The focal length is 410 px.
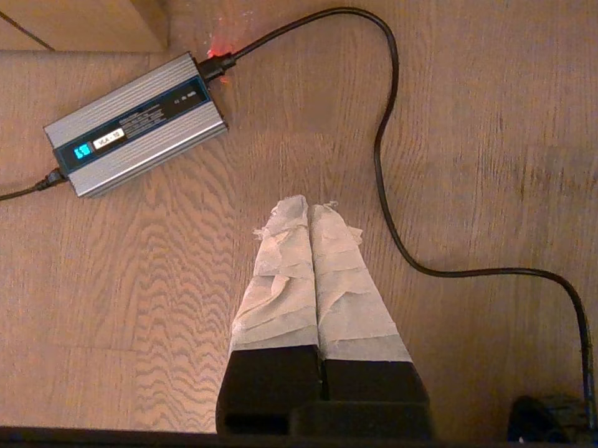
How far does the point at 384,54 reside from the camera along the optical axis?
58.3 cm

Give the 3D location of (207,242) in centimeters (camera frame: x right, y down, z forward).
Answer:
(-13.5, 2.7, 57.7)

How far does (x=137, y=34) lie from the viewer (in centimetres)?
48.9

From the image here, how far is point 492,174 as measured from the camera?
0.599m

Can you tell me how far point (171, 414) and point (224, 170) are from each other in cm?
37.3

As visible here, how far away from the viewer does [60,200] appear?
1.843ft

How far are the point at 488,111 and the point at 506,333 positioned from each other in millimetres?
319

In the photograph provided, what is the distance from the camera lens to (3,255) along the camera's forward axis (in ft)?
1.839

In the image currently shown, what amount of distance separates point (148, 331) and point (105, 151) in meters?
0.265

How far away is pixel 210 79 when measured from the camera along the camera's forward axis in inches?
21.52

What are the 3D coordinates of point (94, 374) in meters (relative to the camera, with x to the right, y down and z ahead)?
(-0.306, 0.225, 0.579)

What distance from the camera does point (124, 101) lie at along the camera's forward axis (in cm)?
51.4

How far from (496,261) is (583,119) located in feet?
0.757

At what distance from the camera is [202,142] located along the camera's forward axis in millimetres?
573

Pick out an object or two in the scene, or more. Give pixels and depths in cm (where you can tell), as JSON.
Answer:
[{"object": "black cable", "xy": [380, 186]}, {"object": "grey charger box", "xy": [136, 124], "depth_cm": 51.6}]
